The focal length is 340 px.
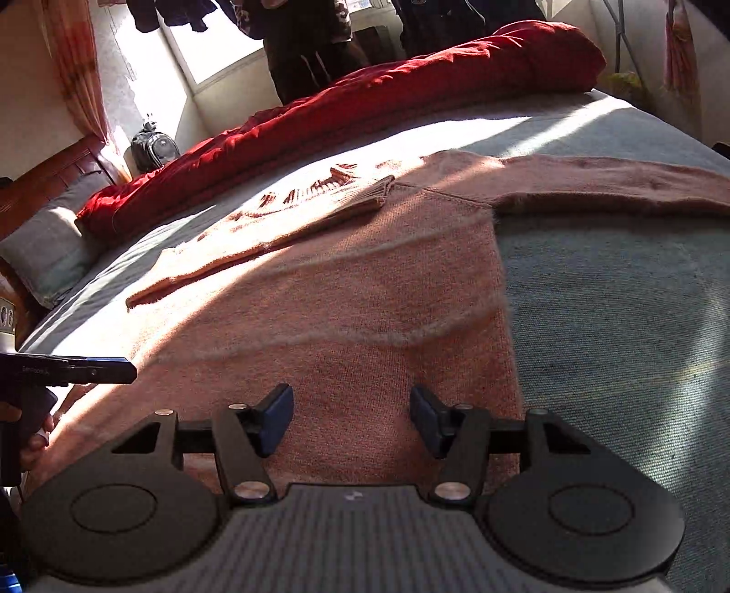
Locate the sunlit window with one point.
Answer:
[211, 47]

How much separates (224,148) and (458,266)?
0.85 metres

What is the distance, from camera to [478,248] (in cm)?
20.9

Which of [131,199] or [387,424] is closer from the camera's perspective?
[387,424]

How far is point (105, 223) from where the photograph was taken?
1016 millimetres

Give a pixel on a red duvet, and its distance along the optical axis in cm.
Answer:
(365, 105), 64.9 cm

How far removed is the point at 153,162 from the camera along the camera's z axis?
5.094 feet

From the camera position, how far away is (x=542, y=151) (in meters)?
0.33

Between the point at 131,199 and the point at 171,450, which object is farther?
the point at 131,199

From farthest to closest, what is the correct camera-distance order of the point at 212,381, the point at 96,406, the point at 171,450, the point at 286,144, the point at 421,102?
the point at 286,144, the point at 421,102, the point at 96,406, the point at 212,381, the point at 171,450

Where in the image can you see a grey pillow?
[49, 237]

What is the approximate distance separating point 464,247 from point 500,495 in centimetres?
18.7

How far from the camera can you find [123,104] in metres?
1.46

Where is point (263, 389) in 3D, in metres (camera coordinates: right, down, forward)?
(-0.051, 0.043, 0.189)

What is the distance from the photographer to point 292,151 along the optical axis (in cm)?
74.2

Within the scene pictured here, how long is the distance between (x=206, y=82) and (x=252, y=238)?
258.0 centimetres

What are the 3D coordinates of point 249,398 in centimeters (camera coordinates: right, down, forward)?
(-6.0, 4.9, 18.8)

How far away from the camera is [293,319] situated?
231 mm

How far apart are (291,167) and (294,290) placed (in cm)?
52.0

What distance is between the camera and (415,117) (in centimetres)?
63.7
